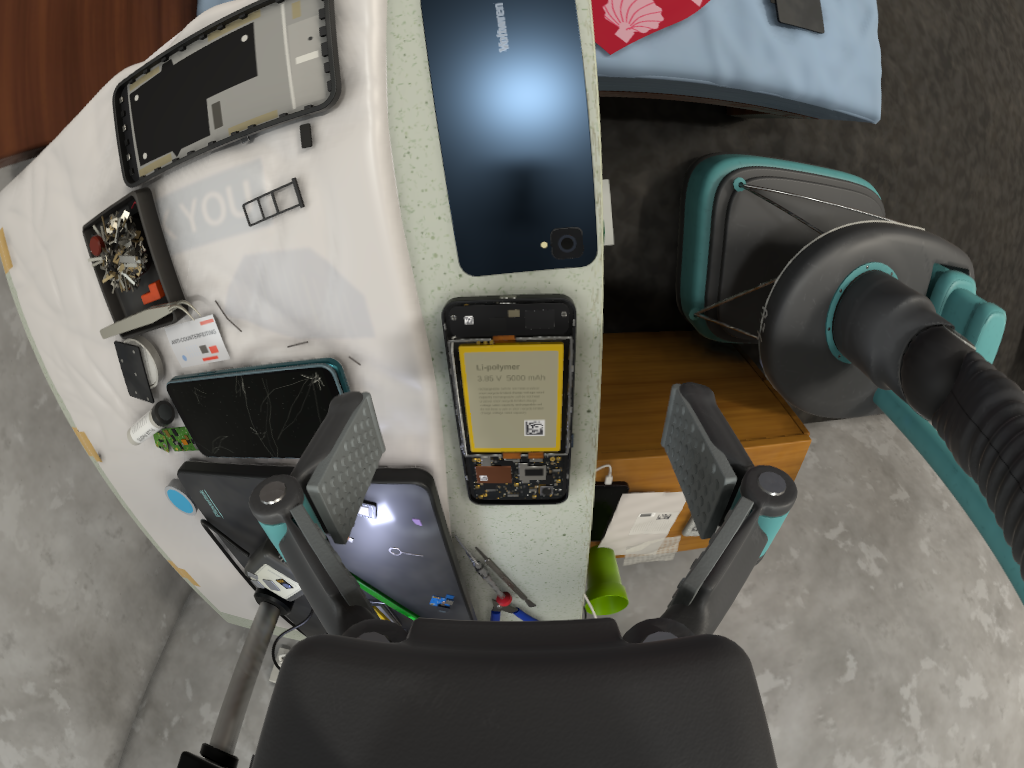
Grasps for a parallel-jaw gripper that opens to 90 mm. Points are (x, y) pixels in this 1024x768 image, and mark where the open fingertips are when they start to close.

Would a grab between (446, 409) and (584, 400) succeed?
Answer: Yes

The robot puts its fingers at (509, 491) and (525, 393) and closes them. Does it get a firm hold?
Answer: No

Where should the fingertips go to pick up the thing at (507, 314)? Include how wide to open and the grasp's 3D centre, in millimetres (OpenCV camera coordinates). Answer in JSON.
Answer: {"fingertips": [[445, 416], [584, 413]], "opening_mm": 90, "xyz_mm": [2, 20, 269]}

